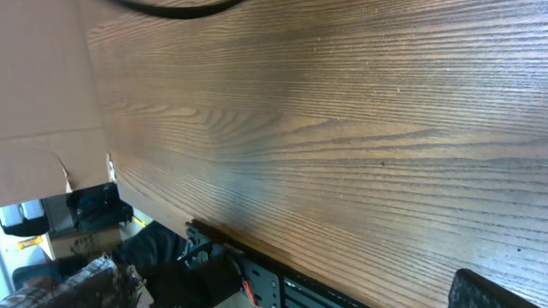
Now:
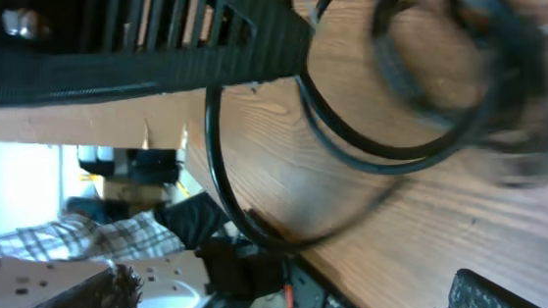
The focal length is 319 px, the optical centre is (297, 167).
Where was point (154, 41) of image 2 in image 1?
moved
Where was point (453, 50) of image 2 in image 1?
[320, 5]
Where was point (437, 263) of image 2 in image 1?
[366, 213]
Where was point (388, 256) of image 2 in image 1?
[325, 221]
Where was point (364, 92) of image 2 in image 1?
[257, 70]
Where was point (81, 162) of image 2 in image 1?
[6, 228]
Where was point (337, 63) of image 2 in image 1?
[226, 48]
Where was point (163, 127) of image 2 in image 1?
[82, 164]
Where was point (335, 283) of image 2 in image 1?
[289, 265]
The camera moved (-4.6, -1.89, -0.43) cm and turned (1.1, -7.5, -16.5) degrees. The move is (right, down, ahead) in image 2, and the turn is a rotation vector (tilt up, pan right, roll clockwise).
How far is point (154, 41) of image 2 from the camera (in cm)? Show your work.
Match in image 1: it moved, so can't triangulate
Depth ≈ 7.6 cm
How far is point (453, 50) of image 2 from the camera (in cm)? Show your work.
Match in image 1: (320, 5)
Lens distortion: small
Corrected for the turn = (320, 5) rotated by (-1.1, 7.5, 16.5) degrees = (407, 28)
Shift in x = 407 − 453 = -46 px
Pixels from centre = 407 − 297 = 110 px
Depth = (focal length × move right − pixels from centre × move ahead) ÷ shift = (319 × (-4.6) − 110 × (-0.43)) ÷ (-46) = (-1467.4 − (-47.3)) ÷ (-46) = -1420.1 ÷ (-46) = 30.9 cm
